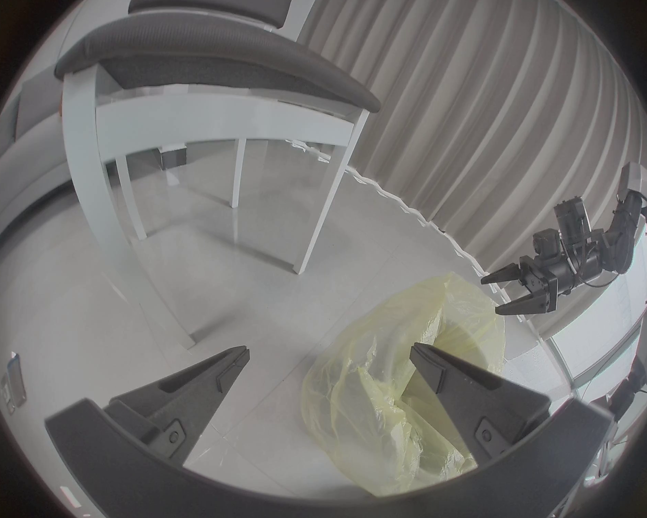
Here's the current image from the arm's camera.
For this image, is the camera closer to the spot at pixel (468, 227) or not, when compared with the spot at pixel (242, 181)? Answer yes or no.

no

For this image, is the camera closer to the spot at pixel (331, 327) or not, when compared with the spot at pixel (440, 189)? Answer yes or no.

yes

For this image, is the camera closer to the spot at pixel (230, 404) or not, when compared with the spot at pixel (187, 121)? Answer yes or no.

no

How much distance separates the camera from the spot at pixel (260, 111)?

5.2 in

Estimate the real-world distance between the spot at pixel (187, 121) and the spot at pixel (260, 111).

2.7 in

